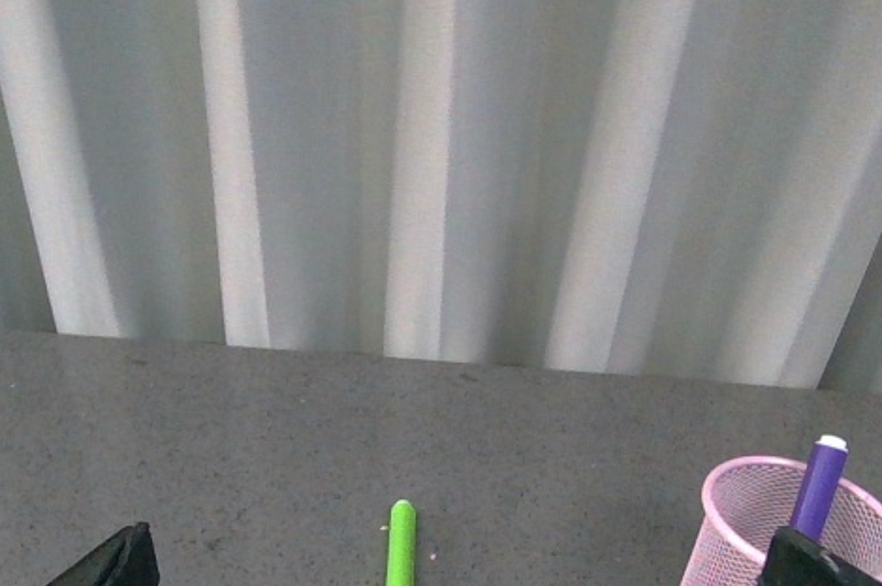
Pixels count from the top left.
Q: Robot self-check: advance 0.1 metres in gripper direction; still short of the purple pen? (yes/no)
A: yes
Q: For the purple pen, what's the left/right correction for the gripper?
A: 0.211 metres to the right
